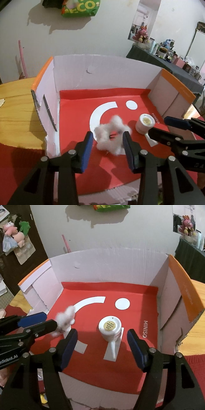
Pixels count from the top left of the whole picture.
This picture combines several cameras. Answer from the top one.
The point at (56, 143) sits fourteen centimetres from the camera.
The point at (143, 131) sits eighteen centimetres from the camera.
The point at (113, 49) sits one hundred three centimetres from the camera.
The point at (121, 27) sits eighty-four centimetres from the camera.
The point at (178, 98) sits eighteen centimetres from the camera.
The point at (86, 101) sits twenty-three centimetres from the camera.
